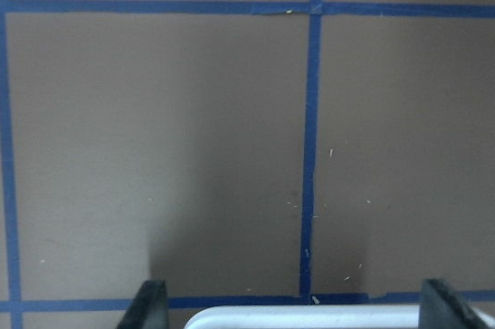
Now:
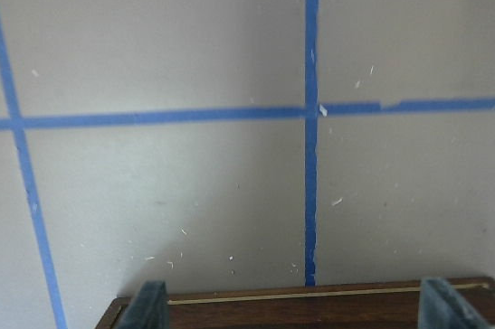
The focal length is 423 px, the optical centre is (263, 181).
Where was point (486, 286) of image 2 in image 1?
out of view
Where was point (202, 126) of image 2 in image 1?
hidden
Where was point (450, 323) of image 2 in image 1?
on the gripper
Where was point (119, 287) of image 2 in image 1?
out of view
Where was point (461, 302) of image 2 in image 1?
on the gripper
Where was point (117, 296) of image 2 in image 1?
out of view
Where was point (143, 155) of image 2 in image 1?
out of view
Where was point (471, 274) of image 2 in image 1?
out of view
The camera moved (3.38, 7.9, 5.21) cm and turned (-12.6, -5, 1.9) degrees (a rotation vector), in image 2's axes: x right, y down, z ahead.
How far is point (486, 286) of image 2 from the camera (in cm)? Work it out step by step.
Same point in image 1: out of view, so can't triangulate
Estimated depth ≈ 34.8 cm
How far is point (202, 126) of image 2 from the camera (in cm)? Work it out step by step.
Same point in image 1: hidden, so can't triangulate
Estimated depth ≈ 32.6 cm
